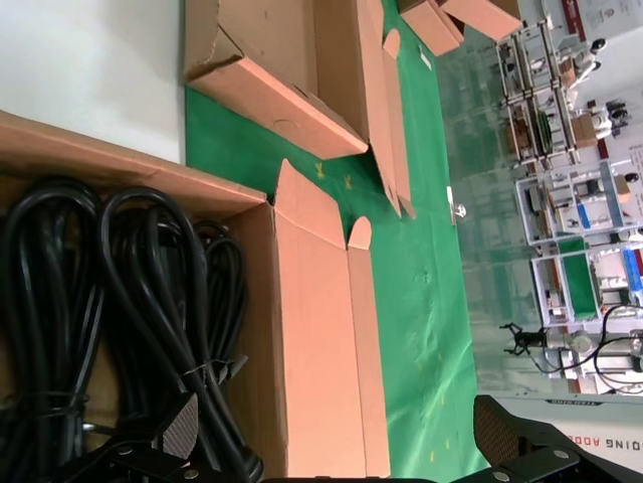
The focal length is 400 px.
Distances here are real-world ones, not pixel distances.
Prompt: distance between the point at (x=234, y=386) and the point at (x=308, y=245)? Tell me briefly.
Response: I'd say 0.123 m.

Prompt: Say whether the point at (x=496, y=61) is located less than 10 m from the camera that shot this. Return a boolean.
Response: True

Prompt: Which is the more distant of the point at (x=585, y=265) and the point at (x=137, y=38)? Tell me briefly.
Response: The point at (x=585, y=265) sits farther back.

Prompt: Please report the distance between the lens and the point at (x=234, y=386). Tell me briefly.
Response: Estimated at 0.253 m.

